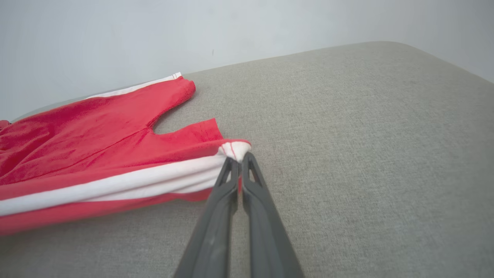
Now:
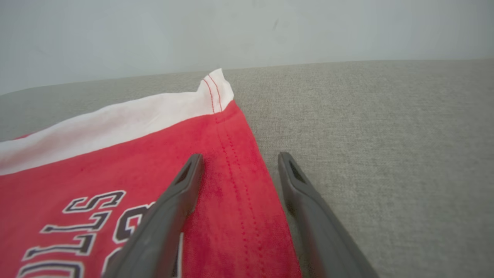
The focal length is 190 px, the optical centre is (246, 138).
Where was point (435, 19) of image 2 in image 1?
[291, 35]
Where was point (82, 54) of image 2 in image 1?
[99, 84]
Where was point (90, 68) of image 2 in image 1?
[103, 93]
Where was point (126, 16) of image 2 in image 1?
[129, 57]
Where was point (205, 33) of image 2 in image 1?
[176, 61]
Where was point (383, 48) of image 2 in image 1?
[272, 54]
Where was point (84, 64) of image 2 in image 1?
[99, 91]
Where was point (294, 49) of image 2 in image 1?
[227, 62]
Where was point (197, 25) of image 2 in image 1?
[171, 57]
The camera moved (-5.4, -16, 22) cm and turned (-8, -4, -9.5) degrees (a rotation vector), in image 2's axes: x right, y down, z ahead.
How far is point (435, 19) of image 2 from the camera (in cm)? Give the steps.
In image 1: (291, 35)
Lens distortion: too large to triangulate
Depth ≈ 24.7 cm
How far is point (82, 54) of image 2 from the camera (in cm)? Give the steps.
In image 1: (99, 84)
Lens distortion: too large to triangulate
Depth ≈ 38.6 cm
